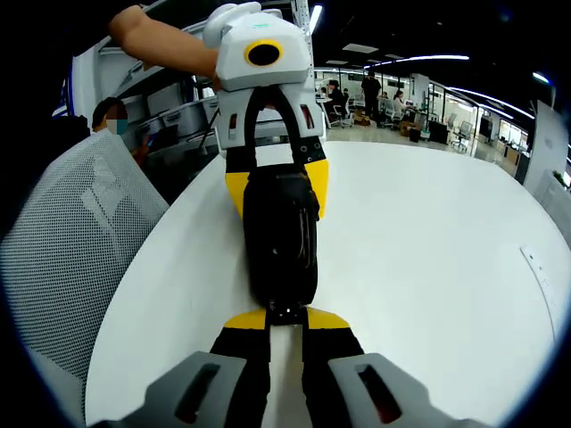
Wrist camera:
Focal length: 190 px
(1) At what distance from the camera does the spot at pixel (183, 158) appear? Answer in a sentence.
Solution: That's 132.9 cm.
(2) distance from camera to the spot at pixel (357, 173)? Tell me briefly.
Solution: Approximately 31.0 cm.
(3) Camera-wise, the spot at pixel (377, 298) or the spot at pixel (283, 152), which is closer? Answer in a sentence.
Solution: It looks like the spot at pixel (377, 298) is nearer.
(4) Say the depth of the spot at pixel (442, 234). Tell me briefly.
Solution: Close to 17.5 cm.
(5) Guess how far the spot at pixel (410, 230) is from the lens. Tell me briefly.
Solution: Somewhere near 18.7 cm.
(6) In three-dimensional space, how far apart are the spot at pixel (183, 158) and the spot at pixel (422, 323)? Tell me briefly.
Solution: Around 167.9 cm.
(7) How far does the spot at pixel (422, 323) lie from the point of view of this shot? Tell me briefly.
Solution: 10.4 cm from the camera.
